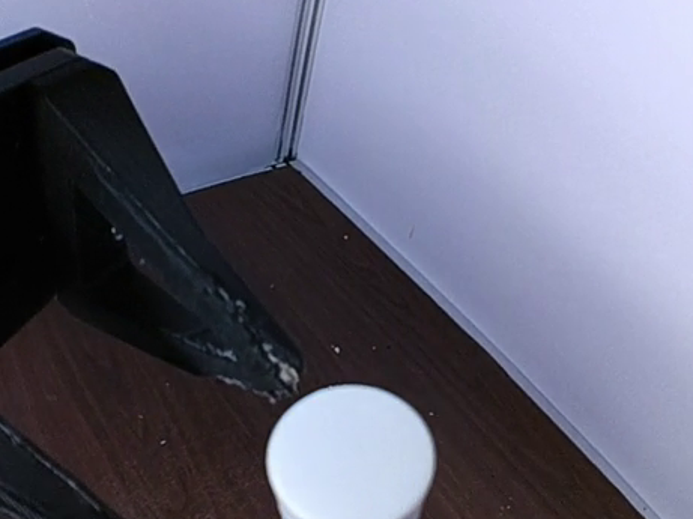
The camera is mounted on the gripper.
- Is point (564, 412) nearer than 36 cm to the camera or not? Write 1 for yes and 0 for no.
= 0
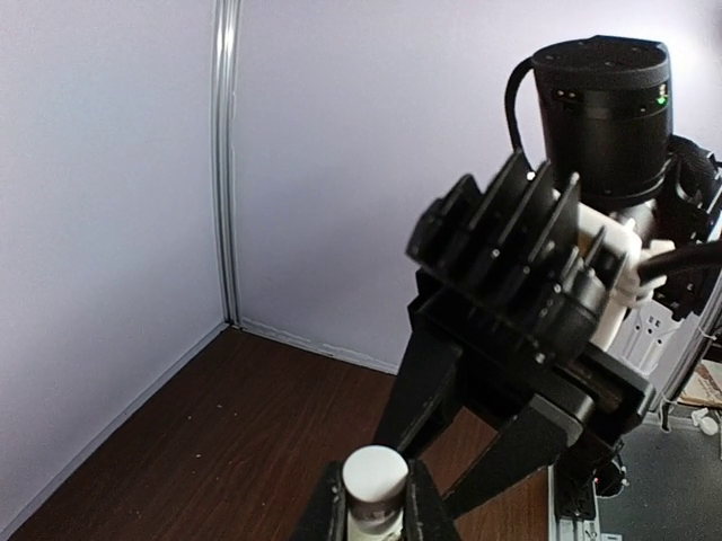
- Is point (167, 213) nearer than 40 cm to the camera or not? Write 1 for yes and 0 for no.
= 0
